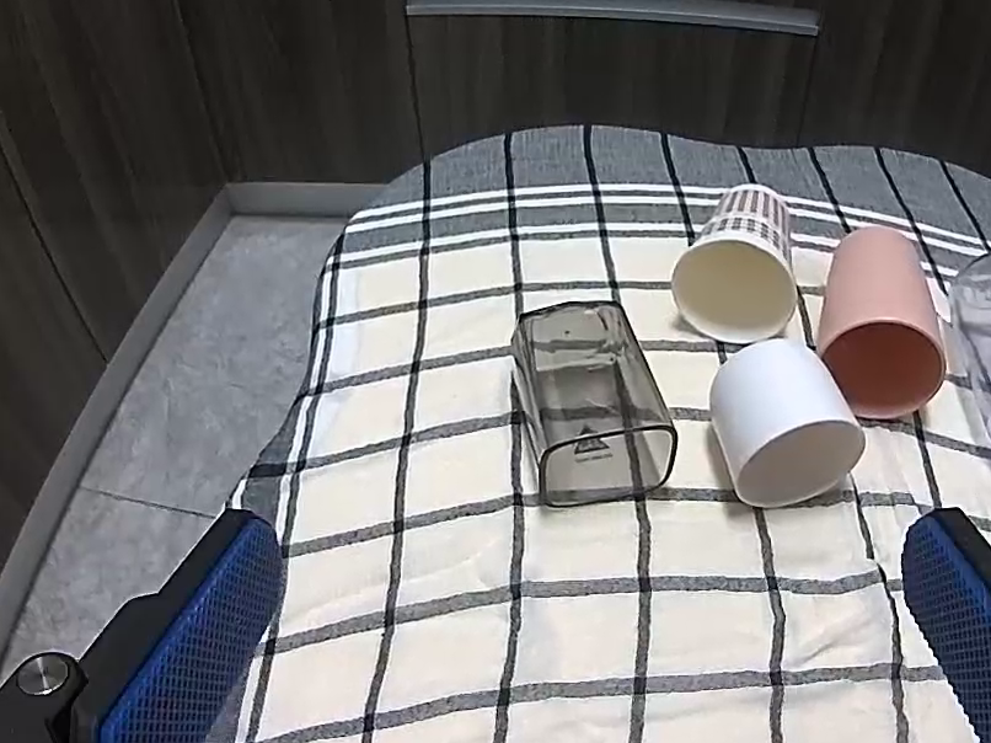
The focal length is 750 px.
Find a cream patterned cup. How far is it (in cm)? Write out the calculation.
Location: (737, 263)
Opposite edges: (672, 271), (792, 258)
Size in pixels = sqrt((792 - 672)^2 + (271 - 258)^2) = 121 px
True size ≈ 7.0 cm
Distance = focal length * true size / size in pixels = 750 * 7.0 / 121 = 43.4 cm
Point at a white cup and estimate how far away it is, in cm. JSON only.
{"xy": [786, 423], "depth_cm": 33.0}
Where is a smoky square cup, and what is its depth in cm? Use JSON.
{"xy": [592, 402], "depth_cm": 35.0}
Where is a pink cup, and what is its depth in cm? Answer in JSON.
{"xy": [880, 322], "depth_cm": 37.1}
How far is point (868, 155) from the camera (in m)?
0.613
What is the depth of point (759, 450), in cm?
33.3
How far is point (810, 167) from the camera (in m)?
0.595
